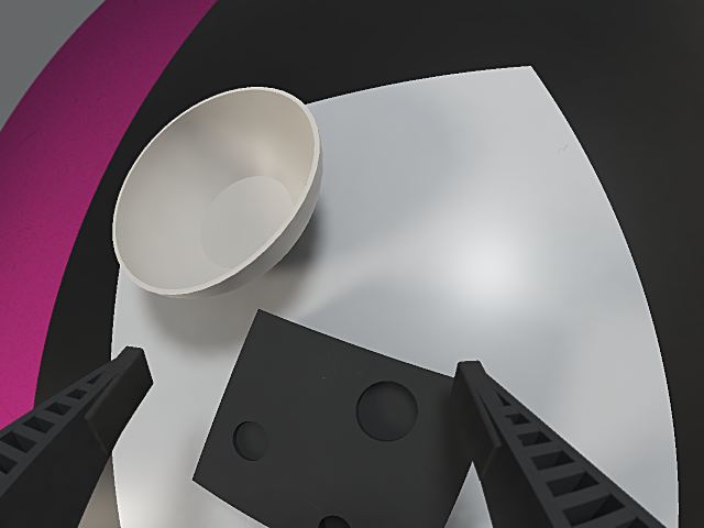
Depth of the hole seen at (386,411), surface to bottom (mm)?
5
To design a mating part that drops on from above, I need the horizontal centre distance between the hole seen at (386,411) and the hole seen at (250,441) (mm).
55
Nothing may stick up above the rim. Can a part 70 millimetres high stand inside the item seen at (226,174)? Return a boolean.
false
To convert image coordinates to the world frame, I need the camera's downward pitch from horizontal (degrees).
65
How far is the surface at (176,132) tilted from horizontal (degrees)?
80
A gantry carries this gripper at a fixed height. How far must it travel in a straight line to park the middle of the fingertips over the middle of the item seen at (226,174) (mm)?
111
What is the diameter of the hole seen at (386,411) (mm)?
22
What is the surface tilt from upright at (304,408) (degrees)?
90
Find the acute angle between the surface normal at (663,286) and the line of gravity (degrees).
0
